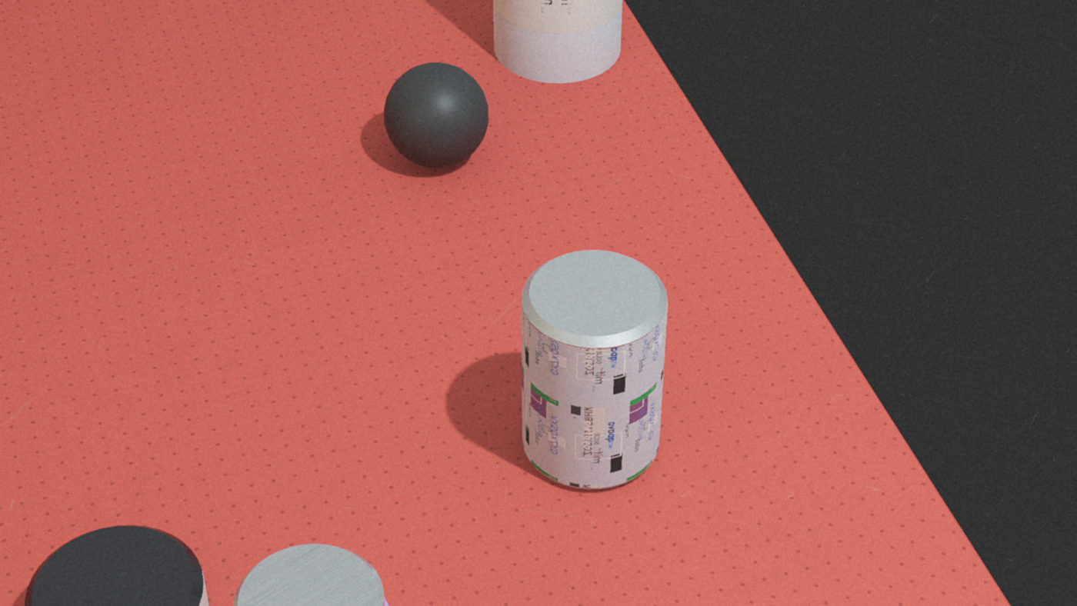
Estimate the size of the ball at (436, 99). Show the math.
True span ≈ 6.5 cm
Edges: (436, 62), (436, 167)
Apparent span = 167 - 62 = 105 px
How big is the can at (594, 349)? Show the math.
True span ≈ 12.6 cm
Edges: (594, 250), (594, 488)
Apparent span = 488 - 250 = 238 px
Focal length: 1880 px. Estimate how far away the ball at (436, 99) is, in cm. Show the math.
Depth = focal length · true span / apparent span = 1880 · 6.5 / 105 = 116.4 cm
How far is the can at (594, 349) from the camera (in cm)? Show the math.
Depth = focal length · true span / apparent span = 1880 · 12.6 / 238 = 99.5 cm
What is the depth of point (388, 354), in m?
1.07
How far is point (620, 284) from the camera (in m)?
0.95
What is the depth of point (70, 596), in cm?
89.5
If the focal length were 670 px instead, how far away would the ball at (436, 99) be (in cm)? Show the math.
Depth = focal length · true span / apparent span = 670 · 6.5 / 105 = 41.5 cm
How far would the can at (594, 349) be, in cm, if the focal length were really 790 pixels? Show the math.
Depth = focal length · true span / apparent span = 790 · 12.6 / 238 = 41.8 cm
